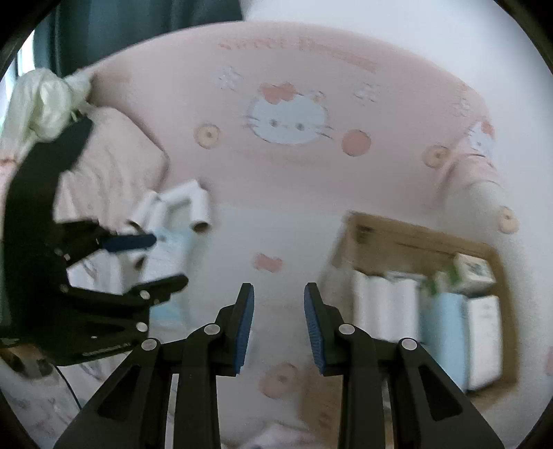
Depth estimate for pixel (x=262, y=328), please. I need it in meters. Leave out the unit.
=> 0.336
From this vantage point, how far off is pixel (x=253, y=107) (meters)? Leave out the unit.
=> 0.412
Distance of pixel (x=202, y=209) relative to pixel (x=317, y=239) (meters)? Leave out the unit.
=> 0.257
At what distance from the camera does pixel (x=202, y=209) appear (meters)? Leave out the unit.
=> 0.436
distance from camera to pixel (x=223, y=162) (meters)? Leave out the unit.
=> 0.495
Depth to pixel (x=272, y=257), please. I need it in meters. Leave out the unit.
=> 0.426
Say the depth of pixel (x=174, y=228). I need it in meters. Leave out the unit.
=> 0.443
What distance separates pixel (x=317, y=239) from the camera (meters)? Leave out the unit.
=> 0.458
